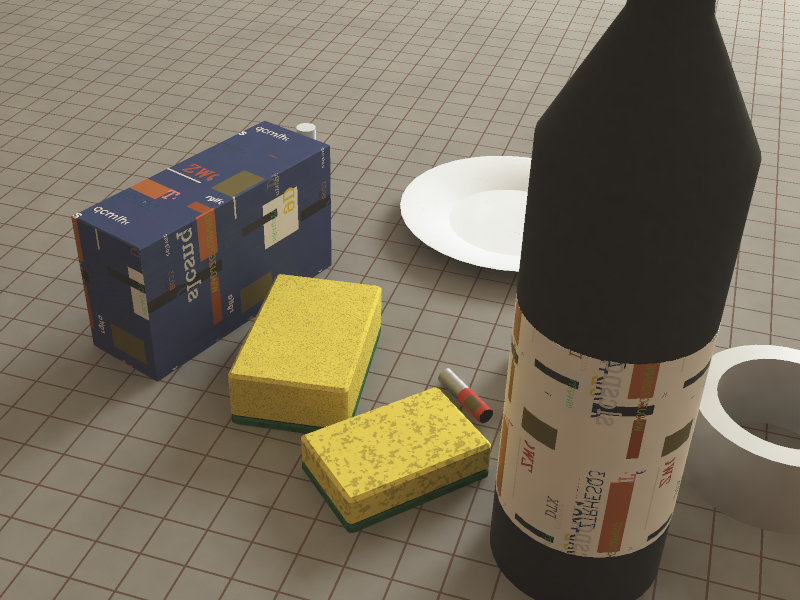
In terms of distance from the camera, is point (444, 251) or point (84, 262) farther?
point (444, 251)

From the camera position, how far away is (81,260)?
2.082 ft

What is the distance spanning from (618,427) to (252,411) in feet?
0.794

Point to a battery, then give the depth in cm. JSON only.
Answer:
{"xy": [465, 396], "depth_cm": 63.0}

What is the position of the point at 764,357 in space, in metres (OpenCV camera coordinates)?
(0.209, 0.033, 0.605)

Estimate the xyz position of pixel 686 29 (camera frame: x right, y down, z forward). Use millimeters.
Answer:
(101, -96, 373)

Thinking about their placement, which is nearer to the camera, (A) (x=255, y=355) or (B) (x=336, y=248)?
(A) (x=255, y=355)

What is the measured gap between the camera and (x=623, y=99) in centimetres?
38.0

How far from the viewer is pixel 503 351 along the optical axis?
26.83 inches

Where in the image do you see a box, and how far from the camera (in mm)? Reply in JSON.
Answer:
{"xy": [203, 245], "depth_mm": 634}

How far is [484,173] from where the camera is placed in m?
0.856

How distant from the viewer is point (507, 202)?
832 millimetres

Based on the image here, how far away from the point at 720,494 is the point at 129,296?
35.2 centimetres

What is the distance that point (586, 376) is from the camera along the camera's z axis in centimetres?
43.3

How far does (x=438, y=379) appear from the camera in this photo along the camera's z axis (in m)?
0.649

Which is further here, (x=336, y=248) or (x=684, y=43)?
(x=336, y=248)

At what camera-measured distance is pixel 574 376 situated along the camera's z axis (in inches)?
17.17

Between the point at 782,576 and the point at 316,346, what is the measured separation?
281mm

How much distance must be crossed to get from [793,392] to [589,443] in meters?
0.219
